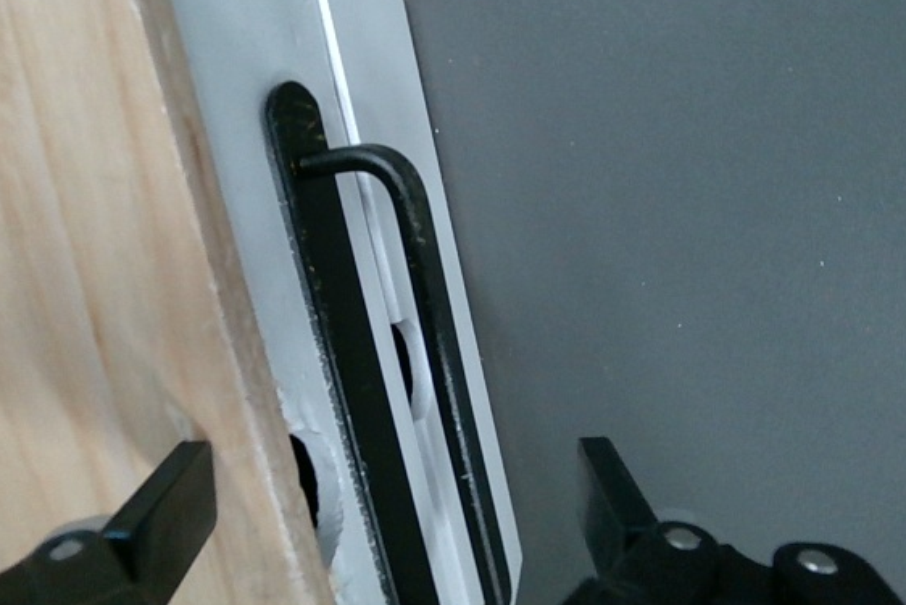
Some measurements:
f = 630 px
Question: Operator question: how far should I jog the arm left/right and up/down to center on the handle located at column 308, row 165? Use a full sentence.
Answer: Getting the TCP in line with the handle located at column 308, row 165 takes 2.5 centimeters to the left and 8.3 centimeters up.

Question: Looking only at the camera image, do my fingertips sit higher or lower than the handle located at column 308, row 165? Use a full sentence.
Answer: The fingertips are lower in the camera image.

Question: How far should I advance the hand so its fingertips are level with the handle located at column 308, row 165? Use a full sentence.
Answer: Along the tool axis, the handle located at column 308, row 165 sits beyond the tool tip by 1.4 centimeters.

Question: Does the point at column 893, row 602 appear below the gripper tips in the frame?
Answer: Yes.

